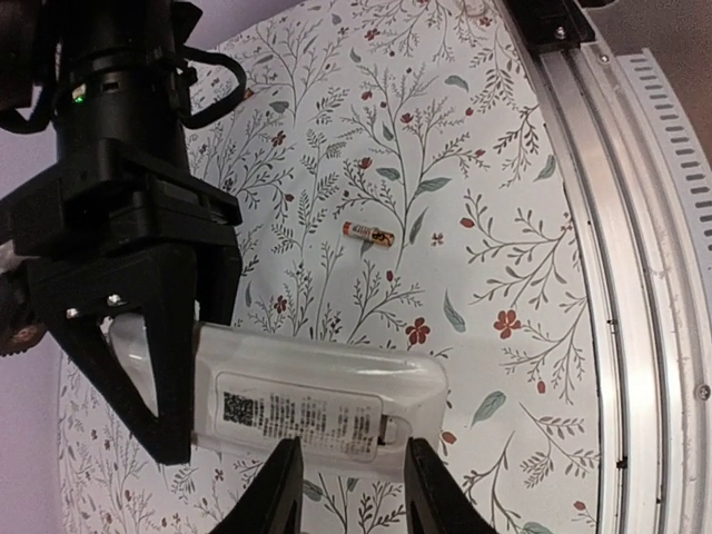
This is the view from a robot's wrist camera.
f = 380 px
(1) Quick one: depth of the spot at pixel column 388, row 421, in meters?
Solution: Its depth is about 0.113 meters.
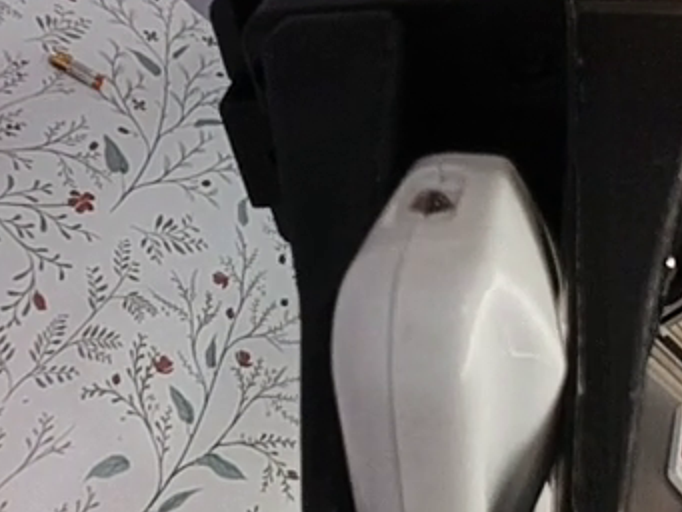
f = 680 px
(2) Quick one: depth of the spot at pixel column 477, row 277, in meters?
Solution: Its depth is about 0.058 meters.
